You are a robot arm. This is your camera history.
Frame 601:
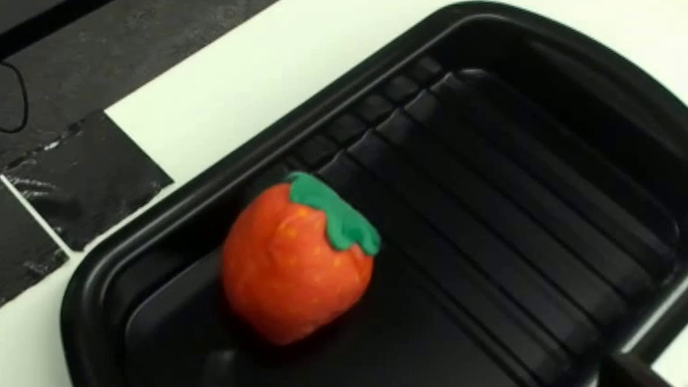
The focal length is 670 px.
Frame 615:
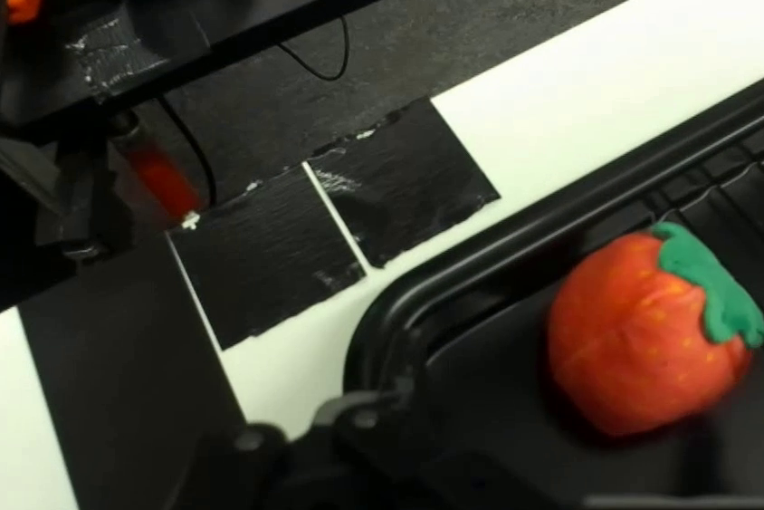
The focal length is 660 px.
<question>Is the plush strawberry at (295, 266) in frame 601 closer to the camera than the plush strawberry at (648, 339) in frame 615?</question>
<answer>No</answer>
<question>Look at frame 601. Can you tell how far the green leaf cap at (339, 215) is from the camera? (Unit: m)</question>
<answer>0.214 meters</answer>
